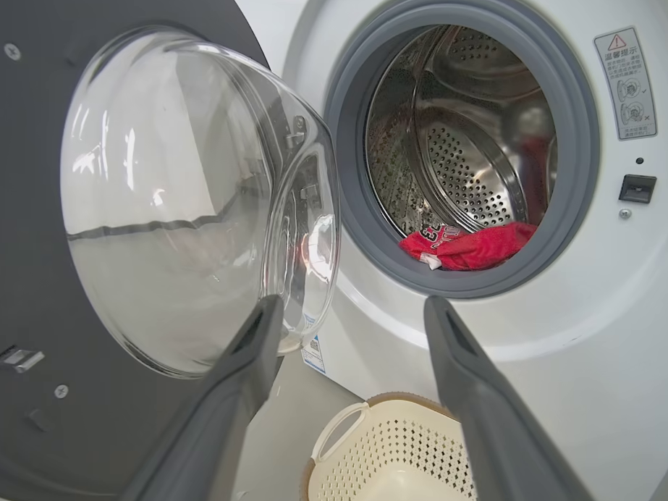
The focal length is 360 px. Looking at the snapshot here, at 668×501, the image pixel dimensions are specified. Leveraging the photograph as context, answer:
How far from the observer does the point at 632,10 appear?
0.25 metres

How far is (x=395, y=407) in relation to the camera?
53.2 centimetres

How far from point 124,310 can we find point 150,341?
0.106ft

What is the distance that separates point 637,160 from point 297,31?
398 mm

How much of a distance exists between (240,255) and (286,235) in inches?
2.41

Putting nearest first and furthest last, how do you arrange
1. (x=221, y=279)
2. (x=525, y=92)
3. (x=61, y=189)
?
(x=61, y=189), (x=221, y=279), (x=525, y=92)

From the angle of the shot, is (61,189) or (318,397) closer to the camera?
(61,189)

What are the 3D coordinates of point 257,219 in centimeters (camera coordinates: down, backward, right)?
(-2.7, -31.9, -6.9)

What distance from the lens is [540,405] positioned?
398 mm

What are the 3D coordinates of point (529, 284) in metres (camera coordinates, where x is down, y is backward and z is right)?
(0.038, -0.380, 0.214)

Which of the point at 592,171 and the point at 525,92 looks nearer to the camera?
the point at 592,171

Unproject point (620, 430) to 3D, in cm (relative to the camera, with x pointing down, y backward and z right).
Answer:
(18.8, -34.1, 30.0)

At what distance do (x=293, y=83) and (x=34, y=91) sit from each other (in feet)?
1.24

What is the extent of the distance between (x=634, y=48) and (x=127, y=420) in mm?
451

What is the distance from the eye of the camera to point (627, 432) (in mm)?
337

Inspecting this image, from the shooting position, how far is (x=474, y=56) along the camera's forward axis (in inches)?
26.59

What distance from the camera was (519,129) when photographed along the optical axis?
0.67 m

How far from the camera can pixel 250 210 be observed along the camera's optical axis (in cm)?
31.1

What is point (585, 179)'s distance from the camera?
1.012 ft

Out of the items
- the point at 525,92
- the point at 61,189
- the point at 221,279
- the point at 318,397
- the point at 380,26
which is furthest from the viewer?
the point at 318,397

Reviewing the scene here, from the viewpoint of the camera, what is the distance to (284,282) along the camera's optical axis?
0.35 meters

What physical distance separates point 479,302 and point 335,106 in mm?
315
